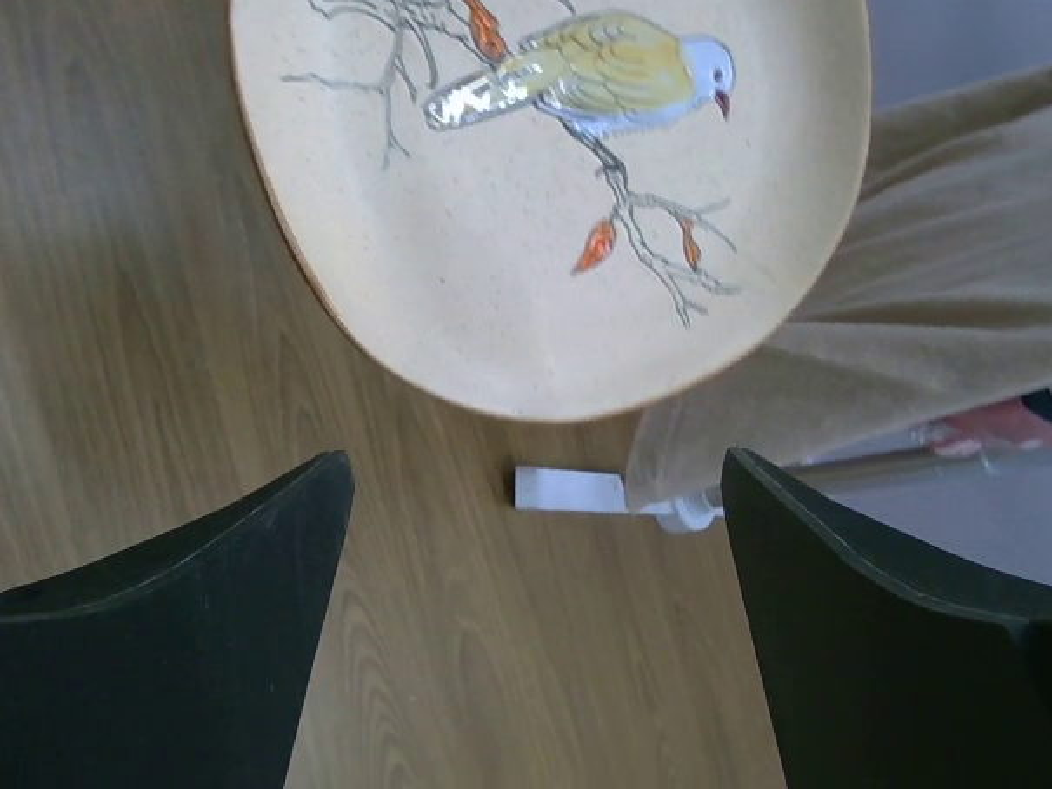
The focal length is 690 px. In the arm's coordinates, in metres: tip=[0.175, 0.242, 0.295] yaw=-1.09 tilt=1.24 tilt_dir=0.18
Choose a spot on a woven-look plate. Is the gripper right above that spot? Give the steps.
Woven-look plate: at (562, 176)
Going straight down, the gripper lands at: (202, 521)
Offset right in the image: about 0.038 m
Offset up in the image: about 0.101 m
Image right, in the arm's axes = (cos(yaw), sin(yaw)) = (cos(-1.09), sin(-1.09)) = (0.462, -0.887)
Image up, in the arm's axes = (-sin(yaw), cos(yaw)) = (0.887, 0.462)
Move = offset right * image right + offset up * image up = 0.038 * (0.462, -0.887) + 0.101 * (0.887, 0.462) = (0.107, 0.013) m
Goal = tip + move = (0.175, 0.242) + (0.107, 0.013) = (0.282, 0.255) m
Length of the move = sqrt(0.107^2 + 0.013^2) = 0.108 m
Lined up (within 0.02 m)? 0.108 >= 0.02, so no
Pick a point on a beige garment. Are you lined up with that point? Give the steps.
Beige garment: at (964, 292)
Going straight down, the gripper lands at: (202, 521)
Offset right in the image: about 0.251 m
Offset up in the image: about 0.099 m
Image right, in the arm's axes = (cos(yaw), sin(yaw)) = (cos(-1.09), sin(-1.09)) = (0.462, -0.887)
Image up, in the arm's axes = (-sin(yaw), cos(yaw)) = (0.887, 0.462)
Move = offset right * image right + offset up * image up = 0.251 * (0.462, -0.887) + 0.099 * (0.887, 0.462) = (0.204, -0.177) m
Goal = tip + move = (0.175, 0.242) + (0.204, -0.177) = (0.379, 0.065) m
Length of the move = sqrt(0.204^2 + (-0.177)^2) = 0.270 m
Lined up (within 0.02 m)? 0.270 >= 0.02, so no
